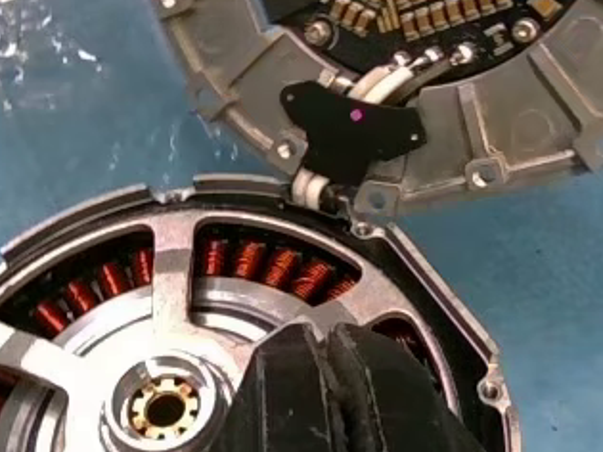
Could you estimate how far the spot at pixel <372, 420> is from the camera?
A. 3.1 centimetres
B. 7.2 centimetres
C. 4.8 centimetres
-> B.
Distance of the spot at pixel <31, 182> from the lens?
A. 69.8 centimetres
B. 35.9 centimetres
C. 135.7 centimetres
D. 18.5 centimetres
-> D.
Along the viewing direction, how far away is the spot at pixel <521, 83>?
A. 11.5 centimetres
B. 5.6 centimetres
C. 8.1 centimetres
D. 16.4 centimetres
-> A.
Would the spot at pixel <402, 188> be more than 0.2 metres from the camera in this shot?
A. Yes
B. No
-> B.
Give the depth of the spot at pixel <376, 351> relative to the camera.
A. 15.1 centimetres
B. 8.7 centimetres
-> B.
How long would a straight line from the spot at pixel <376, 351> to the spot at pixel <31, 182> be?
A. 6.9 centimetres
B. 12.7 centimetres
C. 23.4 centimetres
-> B.
